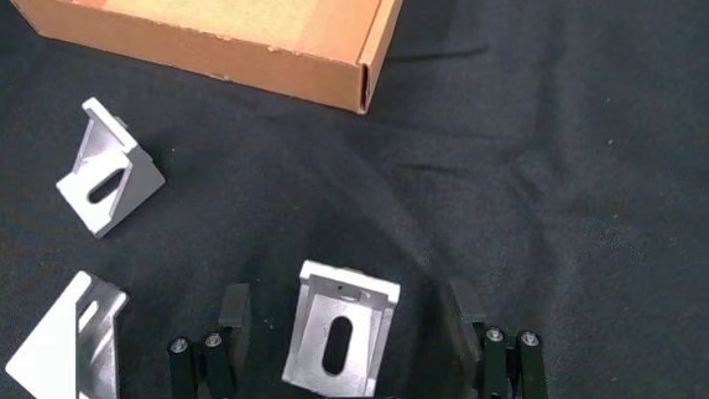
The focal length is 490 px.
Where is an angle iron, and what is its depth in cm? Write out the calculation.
Position in the image: (338, 338)
Edges: (296, 322), (385, 344)
Size in the image = sqrt((385 - 296)**2 + (344 - 322)**2) = 92 px
Actual size ~ 3.5 cm
Distance = focal length * actual size / size in the image = 490 * 3.5 / 92 = 18.6 cm
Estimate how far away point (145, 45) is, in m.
0.258
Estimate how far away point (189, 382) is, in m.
0.125
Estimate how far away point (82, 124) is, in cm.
25.3
